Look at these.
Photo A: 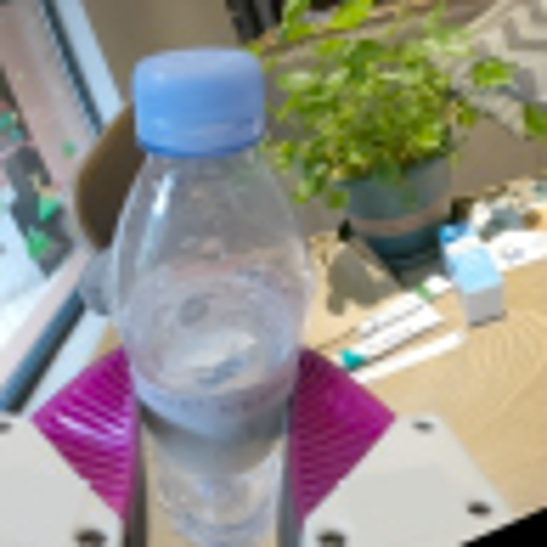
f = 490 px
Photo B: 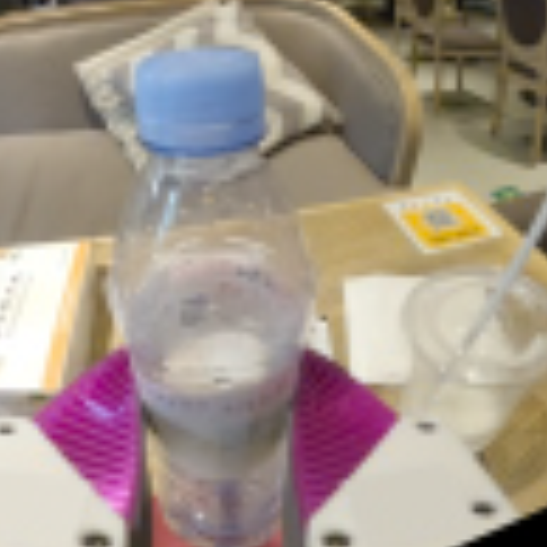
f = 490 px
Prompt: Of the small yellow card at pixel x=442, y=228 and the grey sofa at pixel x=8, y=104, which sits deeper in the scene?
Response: the grey sofa

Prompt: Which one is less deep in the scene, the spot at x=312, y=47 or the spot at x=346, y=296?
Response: the spot at x=346, y=296

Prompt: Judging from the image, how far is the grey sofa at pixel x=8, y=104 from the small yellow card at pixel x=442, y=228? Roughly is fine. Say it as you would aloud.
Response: one thousand two hundred thirty-one millimetres

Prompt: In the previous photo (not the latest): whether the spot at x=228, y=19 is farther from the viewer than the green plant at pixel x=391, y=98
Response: yep

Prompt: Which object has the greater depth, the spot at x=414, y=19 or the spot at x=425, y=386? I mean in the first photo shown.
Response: the spot at x=414, y=19

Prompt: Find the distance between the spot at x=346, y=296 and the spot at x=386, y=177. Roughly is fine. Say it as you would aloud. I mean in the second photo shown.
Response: six hundred seventy-nine millimetres

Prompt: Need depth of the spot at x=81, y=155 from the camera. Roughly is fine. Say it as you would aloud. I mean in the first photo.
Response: one thousand six hundred sixteen millimetres

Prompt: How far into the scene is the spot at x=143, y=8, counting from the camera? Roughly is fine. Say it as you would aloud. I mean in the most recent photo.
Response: one thousand one hundred eighty-four millimetres

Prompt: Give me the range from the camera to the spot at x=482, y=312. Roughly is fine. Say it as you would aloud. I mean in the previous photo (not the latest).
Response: four hundred twenty-six millimetres

